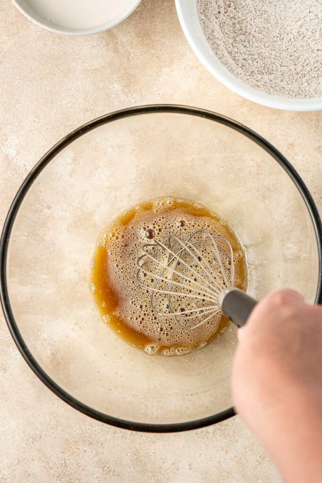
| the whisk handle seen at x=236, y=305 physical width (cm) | 2.3 |
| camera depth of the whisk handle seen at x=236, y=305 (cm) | 30.1 |
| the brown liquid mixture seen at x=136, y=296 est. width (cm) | 13.4 |
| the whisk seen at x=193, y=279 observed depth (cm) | 42.0 |
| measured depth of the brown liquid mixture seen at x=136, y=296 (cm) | 41.2 |
